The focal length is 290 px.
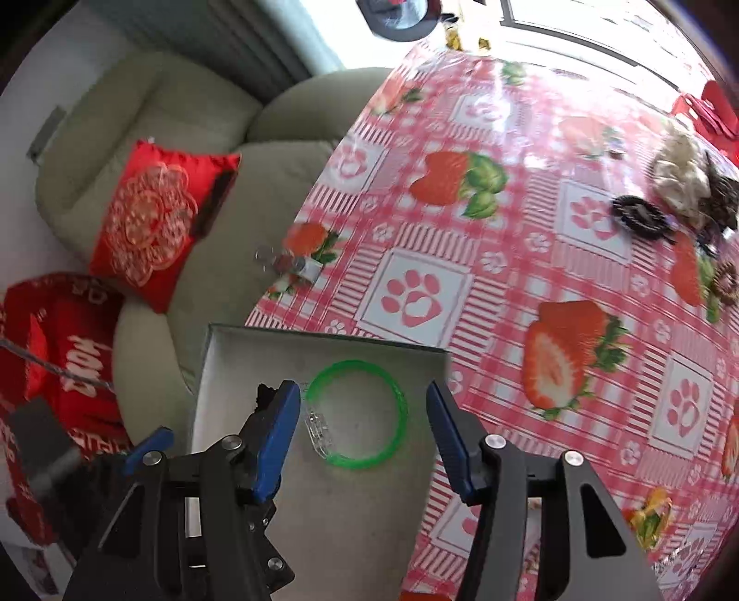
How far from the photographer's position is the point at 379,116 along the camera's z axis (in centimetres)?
28.4

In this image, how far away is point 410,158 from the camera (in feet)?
0.841

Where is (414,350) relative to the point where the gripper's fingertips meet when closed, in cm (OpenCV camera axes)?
(3.1, -1.5, 4.2)

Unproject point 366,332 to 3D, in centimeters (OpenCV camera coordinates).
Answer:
(0.3, 1.3, 22.0)

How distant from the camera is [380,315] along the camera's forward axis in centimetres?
21.9

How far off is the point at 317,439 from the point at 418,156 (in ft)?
0.906

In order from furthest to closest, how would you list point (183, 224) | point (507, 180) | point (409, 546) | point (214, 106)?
point (214, 106) → point (183, 224) → point (507, 180) → point (409, 546)

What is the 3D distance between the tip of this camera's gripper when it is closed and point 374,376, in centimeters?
7.0

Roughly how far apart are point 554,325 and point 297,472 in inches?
8.75

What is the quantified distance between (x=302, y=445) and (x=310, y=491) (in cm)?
3.9

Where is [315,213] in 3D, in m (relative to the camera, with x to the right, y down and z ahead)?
(-0.048, -0.104, 0.274)

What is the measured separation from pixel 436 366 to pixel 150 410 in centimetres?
55.5

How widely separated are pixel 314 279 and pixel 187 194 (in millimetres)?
525

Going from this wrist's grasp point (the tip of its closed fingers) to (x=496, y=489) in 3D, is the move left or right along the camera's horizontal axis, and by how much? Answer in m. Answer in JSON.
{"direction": "right", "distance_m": 0.032}

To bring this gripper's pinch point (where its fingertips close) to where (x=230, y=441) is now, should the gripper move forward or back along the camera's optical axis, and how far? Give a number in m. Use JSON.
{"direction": "back", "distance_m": 0.056}

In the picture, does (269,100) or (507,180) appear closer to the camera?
(507,180)

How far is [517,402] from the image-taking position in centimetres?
16.2

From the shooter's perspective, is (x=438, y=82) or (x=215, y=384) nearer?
(x=215, y=384)

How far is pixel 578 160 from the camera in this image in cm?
18.5

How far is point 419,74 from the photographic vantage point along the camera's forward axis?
29.3 centimetres

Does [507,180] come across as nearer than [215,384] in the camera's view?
Yes

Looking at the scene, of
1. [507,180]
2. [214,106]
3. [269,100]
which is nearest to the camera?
[507,180]

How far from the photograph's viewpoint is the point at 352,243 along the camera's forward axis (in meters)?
0.252

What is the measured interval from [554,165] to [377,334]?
231mm

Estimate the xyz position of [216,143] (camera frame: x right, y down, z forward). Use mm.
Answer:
(-427, -506, 644)

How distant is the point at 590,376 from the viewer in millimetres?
145

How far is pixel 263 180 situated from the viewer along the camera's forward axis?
1.563 feet
